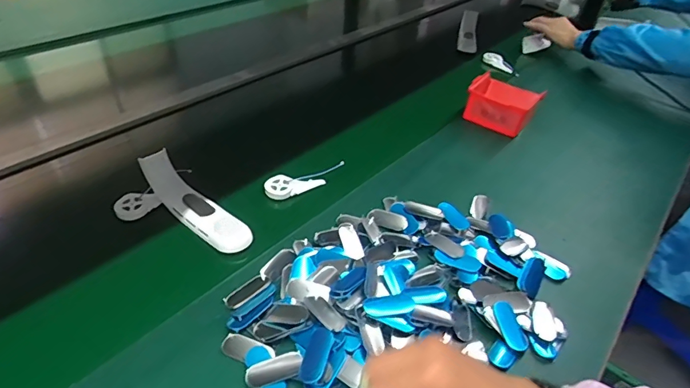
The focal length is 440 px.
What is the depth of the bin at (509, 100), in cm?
87.7
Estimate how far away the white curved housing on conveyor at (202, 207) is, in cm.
60.8
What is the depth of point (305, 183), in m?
0.68
